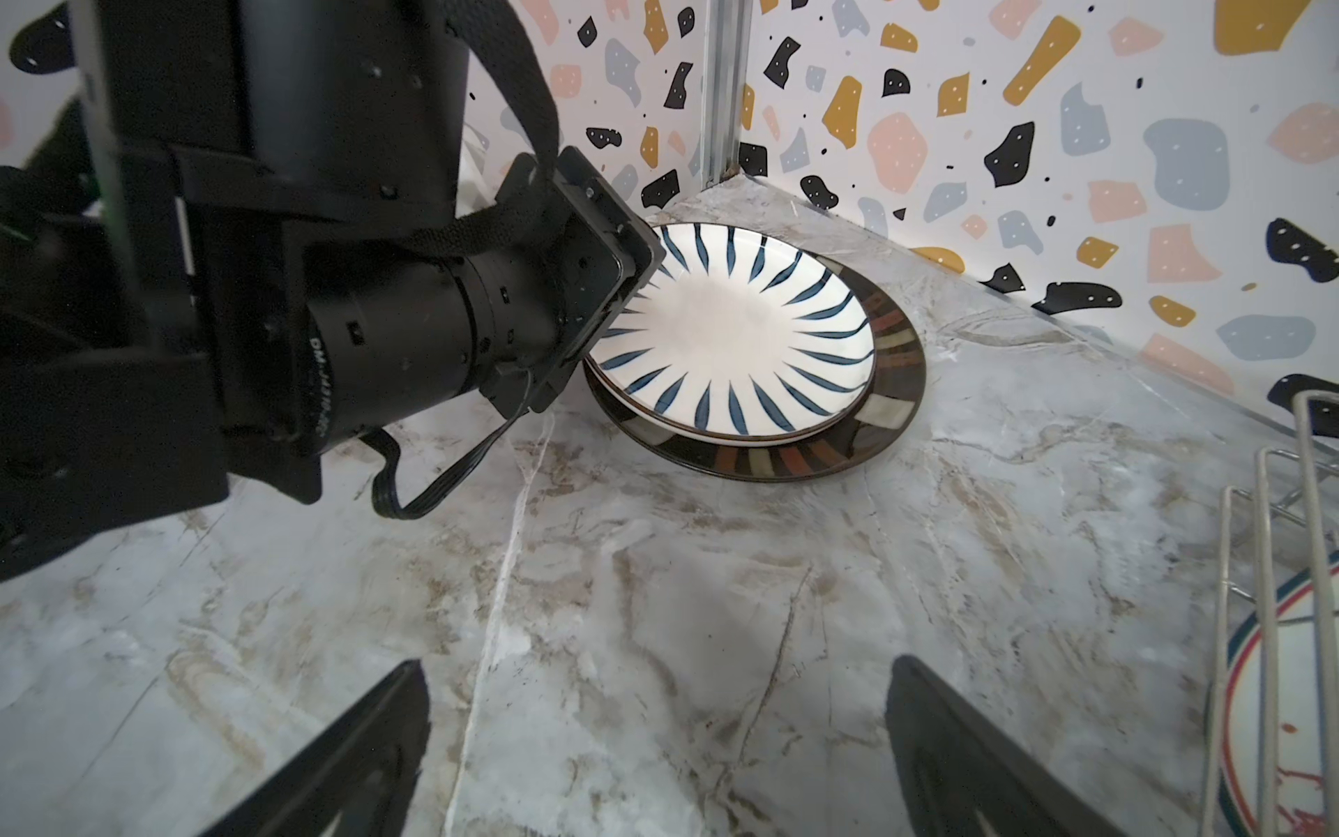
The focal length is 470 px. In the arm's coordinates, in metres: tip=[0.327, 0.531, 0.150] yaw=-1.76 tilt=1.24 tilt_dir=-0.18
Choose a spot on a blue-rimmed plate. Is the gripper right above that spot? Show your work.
Blue-rimmed plate: at (736, 353)
Going straight down, the gripper lands at: (662, 790)
Gap right in the image ~ 0.051 m
Gap up in the image ~ 0.204 m
Image right, in the arm's axes = (cos(yaw), sin(yaw)) = (cos(-1.76), sin(-1.76)) = (-0.188, -0.982)
Image up, in the arm's axes = (-sin(yaw), cos(yaw)) = (0.982, -0.188)
Move = gap right * image right + gap up * image up = 0.051 * (-0.188, -0.982) + 0.204 * (0.982, -0.188) = (0.191, -0.088) m
New position = tip + move = (0.327, 0.531) + (0.191, -0.088) = (0.518, 0.443) m
Length of the move = sqrt(0.191**2 + (-0.088)**2) = 0.210 m
Lined up (within 0.02 m)? 0.210 >= 0.02, so no
